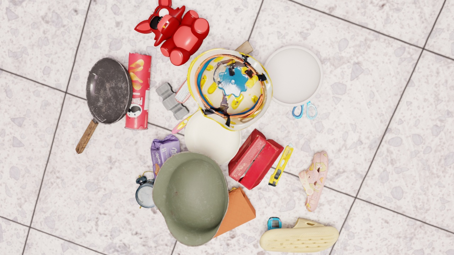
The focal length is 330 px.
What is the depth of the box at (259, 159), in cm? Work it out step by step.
Edges: (272, 139), (240, 183)
Actual size ≈ 16.5 cm
Size in pixels = √((272 − 240)² + (183 − 139)²) = 54 px
Distance from the camera = focal length × actual size / size in pixels = 330 × 16.5 / 54 = 100.8 cm
